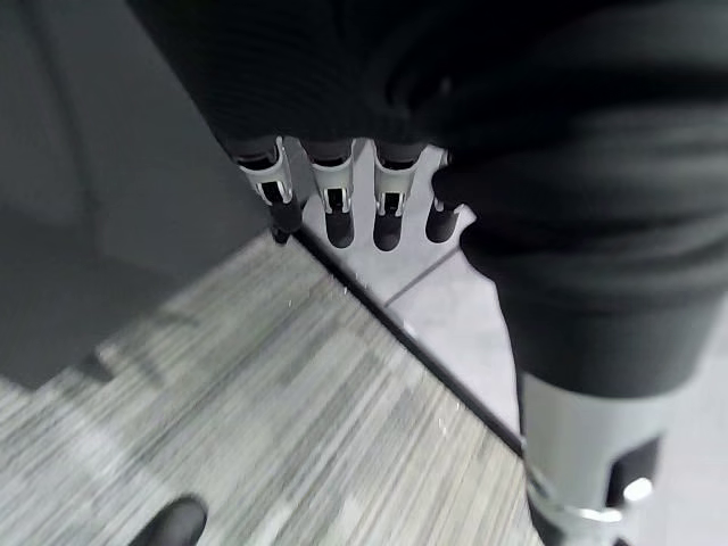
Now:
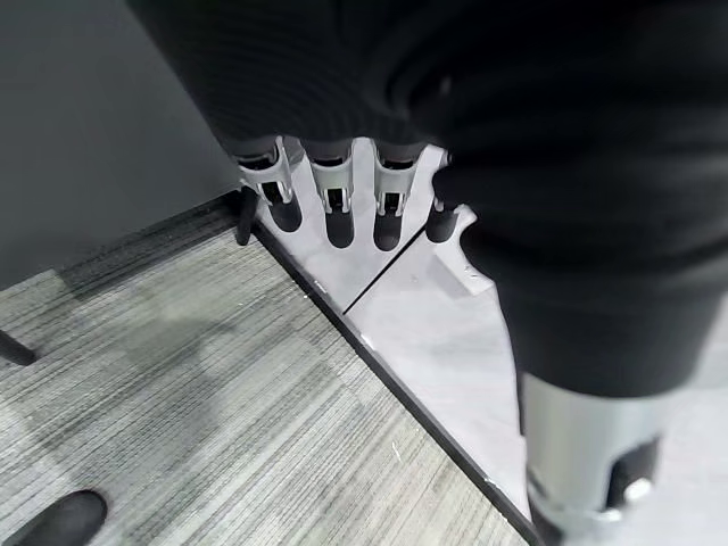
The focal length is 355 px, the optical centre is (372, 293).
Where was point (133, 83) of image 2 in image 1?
hidden
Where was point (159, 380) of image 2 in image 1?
[232, 384]
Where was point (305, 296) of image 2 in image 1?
[345, 291]
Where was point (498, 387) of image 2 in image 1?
hidden
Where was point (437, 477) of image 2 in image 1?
[479, 446]
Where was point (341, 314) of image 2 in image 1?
[383, 306]
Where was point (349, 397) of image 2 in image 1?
[397, 382]
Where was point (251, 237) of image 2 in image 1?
[290, 237]
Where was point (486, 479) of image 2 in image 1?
[519, 443]
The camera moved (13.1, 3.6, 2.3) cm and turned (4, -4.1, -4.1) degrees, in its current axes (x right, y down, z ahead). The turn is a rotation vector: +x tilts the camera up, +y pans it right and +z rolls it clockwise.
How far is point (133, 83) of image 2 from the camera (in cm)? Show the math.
In image 1: hidden, so can't triangulate
Depth by eye ≈ 22.6 cm
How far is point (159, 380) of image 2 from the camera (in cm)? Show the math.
In image 1: (232, 384)
Lens distortion: small
Without the rotation = (232, 384) rotated by (-4, 4.1, 4.1) degrees = (251, 399)
Disparity in x = 251 − 159 = 92 px
Pixels from centre = 251 − 372 = -121 px
Depth = (focal length × move right − pixels from centre × move ahead) ÷ disparity = (355 × 13.1 − (-121) × 2.3) ÷ 92 = (4650.5 − (-278.3)) ÷ 92 = 4928.8 ÷ 92 = 53.6 cm
